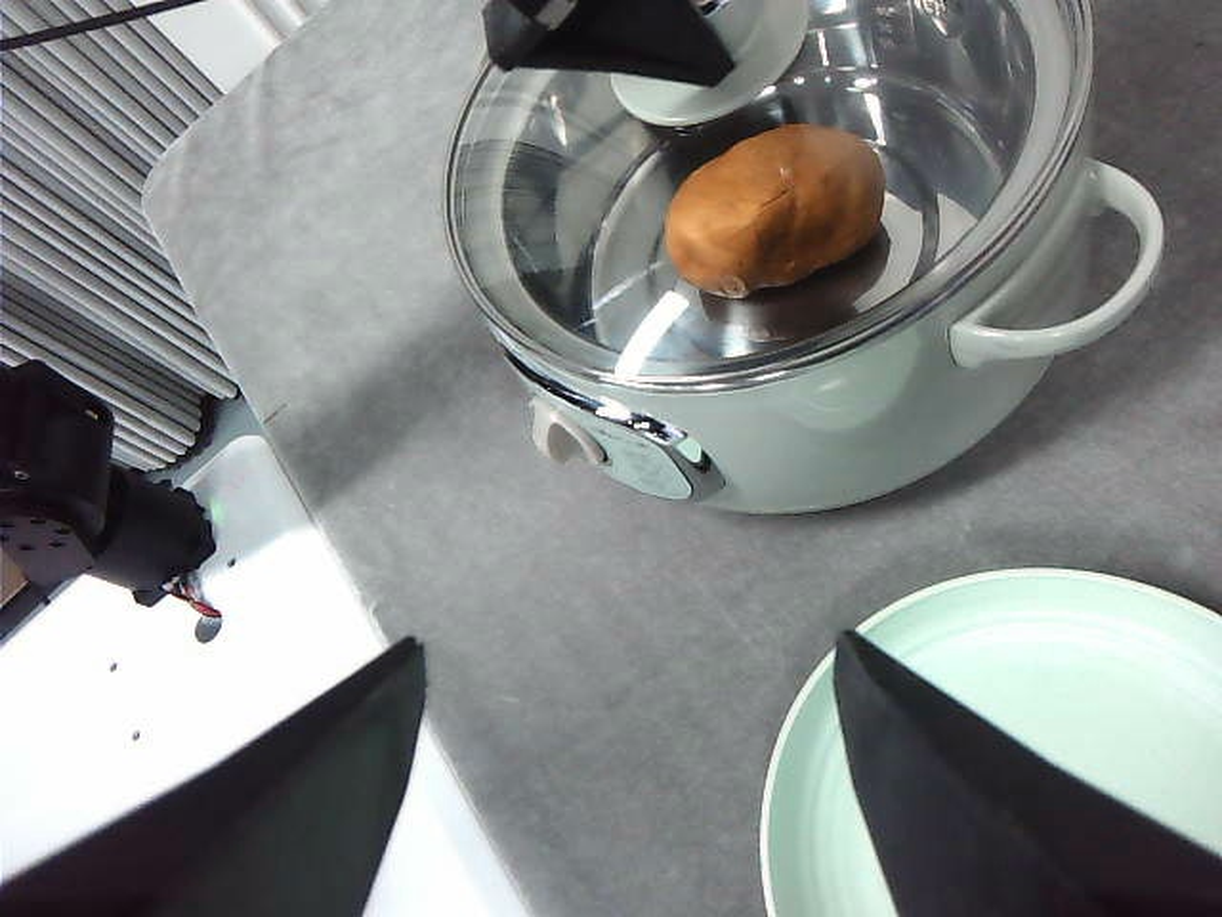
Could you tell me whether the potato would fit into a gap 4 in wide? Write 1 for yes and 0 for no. 1
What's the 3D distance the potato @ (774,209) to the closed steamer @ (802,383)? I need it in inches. The actual distance between the potato and the closed steamer is close to 4 in.
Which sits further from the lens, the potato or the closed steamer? From the camera's viewpoint, the farther of the closed steamer and the potato is the potato.
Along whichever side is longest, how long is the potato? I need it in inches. The real-world length of the potato comes to approximately 4 in.
